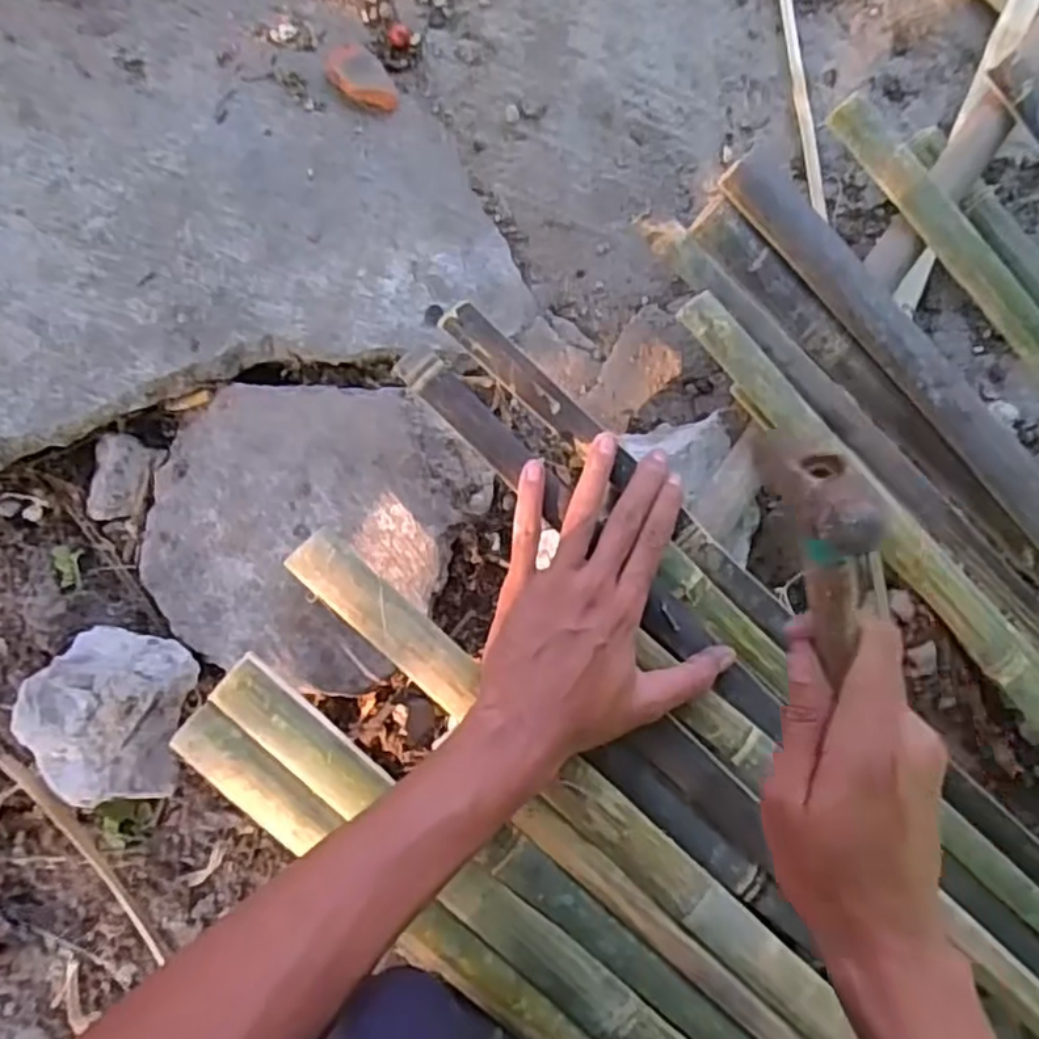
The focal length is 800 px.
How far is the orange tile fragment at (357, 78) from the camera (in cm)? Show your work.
Edge pixels: (333, 48), (393, 111)
Actual size ≈ 6.1 cm
Apparent size = √((393 − 333)² + (111 − 48)²) = 87 px
Distance = focal length × actual size / apparent size = 800 × 6.1 / 87 = 56.1 cm
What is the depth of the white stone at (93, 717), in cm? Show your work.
Edge pixels: (10, 717), (180, 717)
Actual size ≈ 10.1 cm
Apparent size = 180 − 10 = 170 px
Distance = focal length × actual size / apparent size = 800 × 10.1 / 170 = 47.5 cm
